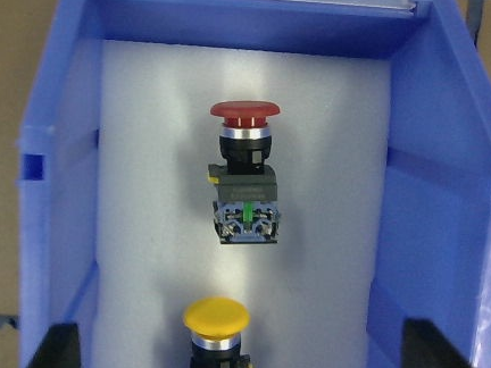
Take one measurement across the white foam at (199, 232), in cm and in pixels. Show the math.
Real span ≈ 16.9 cm
Edge pixels: (99, 228), (375, 240)
Span in the image = sqrt((375 - 99)^2 + (240 - 228)^2) = 276 px
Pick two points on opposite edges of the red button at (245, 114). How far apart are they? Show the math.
Real span ≈ 3.5 cm
Edge pixels: (211, 114), (276, 114)
Span in the image = 276 - 211 = 65 px
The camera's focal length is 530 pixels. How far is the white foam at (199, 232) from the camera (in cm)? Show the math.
Depth = focal length * real span / span in the image = 530 * 16.9 / 276 = 32.5 cm
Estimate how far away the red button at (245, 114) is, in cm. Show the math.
Depth = focal length * real span / span in the image = 530 * 3.5 / 65 = 28.5 cm
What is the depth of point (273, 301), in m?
0.329
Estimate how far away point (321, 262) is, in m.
0.327
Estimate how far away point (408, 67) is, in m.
0.295
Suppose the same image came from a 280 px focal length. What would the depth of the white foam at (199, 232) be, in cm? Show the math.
Depth = focal length * real span / span in the image = 280 * 16.9 / 276 = 17.1 cm
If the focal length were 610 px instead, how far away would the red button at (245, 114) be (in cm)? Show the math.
Depth = focal length * real span / span in the image = 610 * 3.5 / 65 = 32.8 cm
